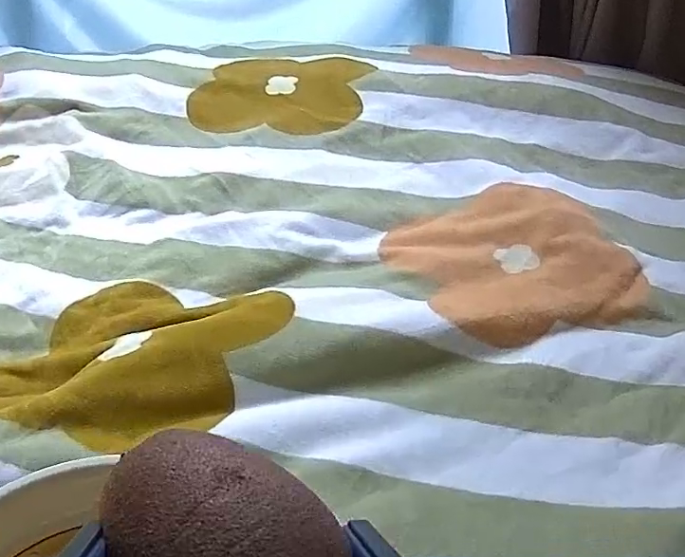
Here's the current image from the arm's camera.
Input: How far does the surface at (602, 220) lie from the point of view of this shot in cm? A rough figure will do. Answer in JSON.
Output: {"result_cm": 79}
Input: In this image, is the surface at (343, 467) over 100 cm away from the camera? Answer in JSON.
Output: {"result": false}
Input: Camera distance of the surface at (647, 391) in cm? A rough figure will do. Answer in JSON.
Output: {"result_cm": 59}
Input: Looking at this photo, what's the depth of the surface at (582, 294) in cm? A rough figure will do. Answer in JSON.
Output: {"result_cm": 69}
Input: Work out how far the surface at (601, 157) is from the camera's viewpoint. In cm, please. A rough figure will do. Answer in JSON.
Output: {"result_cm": 91}
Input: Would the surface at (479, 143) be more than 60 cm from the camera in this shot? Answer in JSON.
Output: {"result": true}
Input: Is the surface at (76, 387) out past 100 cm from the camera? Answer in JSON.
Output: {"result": false}
